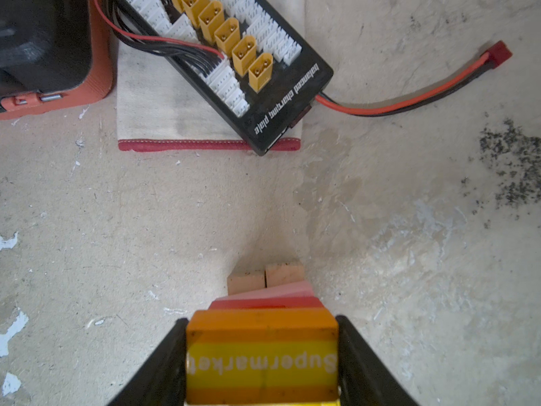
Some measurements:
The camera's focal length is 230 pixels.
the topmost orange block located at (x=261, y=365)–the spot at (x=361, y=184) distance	12.8 cm.
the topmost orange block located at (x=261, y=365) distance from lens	7.9 cm.
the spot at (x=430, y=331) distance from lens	16.1 cm.
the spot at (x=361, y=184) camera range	16.7 cm.
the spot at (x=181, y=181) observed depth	16.7 cm.
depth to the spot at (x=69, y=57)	12.8 cm.
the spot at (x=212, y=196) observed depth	16.6 cm.
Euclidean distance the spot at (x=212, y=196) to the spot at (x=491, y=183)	19.6 cm.
